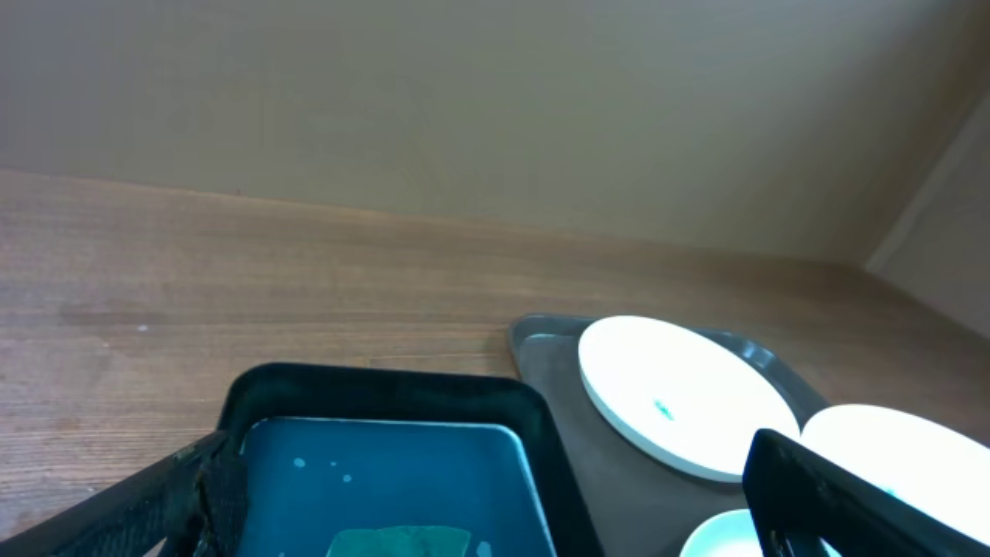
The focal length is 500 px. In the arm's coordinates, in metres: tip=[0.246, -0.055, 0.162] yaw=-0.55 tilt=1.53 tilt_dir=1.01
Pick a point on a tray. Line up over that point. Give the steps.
Tray: pixel (652, 502)
Where the gripper would land: below the picture
Offset right in the picture ≈ 0.151 m
Offset up in the picture ≈ 0.150 m
Picture right, in the arm's axes = (cos(yaw), sin(yaw)) = (cos(-0.55), sin(-0.55)) = (0.853, -0.523)
Picture up, in the arm's axes = (-sin(yaw), cos(yaw)) = (0.523, 0.853)
Move = offset right · picture right + offset up · picture up = 0.151 · (0.853, -0.523) + 0.150 · (0.523, 0.853) = (0.207, 0.049) m
New position = tip + move = (0.246, -0.055) + (0.207, 0.049) = (0.453, -0.006) m
Length of the move = √(0.207² + 0.049²) = 0.213 m
Lined up before moving (within 0.02 m)? 0.213 ≥ 0.02, so no
